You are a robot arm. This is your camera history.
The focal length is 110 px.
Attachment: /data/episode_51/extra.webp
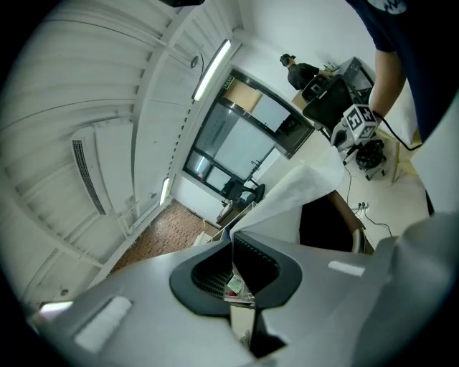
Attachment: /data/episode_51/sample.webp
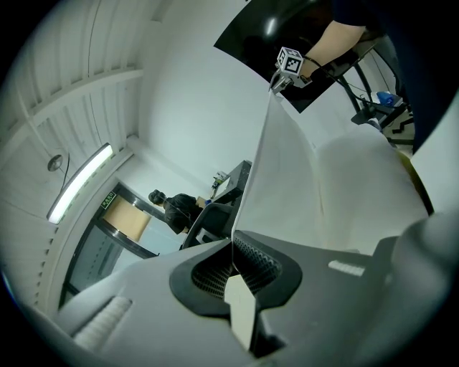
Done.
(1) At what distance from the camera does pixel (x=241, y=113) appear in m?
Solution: 1.08 metres
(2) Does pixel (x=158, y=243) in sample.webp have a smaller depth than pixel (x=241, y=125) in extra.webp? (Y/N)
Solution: Y
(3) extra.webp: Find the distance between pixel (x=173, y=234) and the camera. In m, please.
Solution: 3.30 metres
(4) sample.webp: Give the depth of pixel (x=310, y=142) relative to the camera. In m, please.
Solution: 1.07 metres
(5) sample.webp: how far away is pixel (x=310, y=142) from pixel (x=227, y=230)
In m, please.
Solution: 1.31 metres
